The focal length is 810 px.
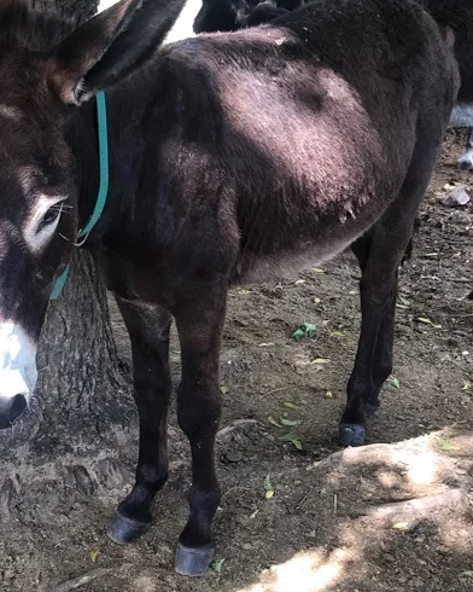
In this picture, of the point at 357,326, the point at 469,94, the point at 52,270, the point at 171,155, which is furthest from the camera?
the point at 469,94

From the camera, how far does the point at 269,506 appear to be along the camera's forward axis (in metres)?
3.26

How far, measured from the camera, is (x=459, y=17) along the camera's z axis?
5.62m

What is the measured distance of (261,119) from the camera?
286 centimetres

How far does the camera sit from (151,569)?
2.97 meters

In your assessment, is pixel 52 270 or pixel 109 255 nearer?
pixel 52 270

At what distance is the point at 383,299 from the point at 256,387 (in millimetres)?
781

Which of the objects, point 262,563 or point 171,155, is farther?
point 262,563

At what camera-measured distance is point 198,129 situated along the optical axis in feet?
8.63

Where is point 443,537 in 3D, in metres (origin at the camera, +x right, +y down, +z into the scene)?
(0.72, 0.84, 3.10)

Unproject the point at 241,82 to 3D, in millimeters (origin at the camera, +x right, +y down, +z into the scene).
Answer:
(22, -771, 2867)

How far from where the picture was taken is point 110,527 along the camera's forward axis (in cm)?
312

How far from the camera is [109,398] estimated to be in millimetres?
3452

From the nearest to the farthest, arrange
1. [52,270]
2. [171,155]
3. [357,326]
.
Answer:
[52,270], [171,155], [357,326]

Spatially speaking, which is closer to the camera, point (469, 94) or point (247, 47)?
point (247, 47)

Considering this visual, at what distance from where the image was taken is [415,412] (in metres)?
4.07

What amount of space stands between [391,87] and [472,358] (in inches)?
71.0

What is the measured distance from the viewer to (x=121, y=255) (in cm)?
262

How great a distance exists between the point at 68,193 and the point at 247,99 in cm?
103

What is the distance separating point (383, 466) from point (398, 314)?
5.95ft

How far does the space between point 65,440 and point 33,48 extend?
1692 mm

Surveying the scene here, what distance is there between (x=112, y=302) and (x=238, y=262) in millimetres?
2145

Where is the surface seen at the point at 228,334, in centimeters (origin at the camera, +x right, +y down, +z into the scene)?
(-5, 20, 461)
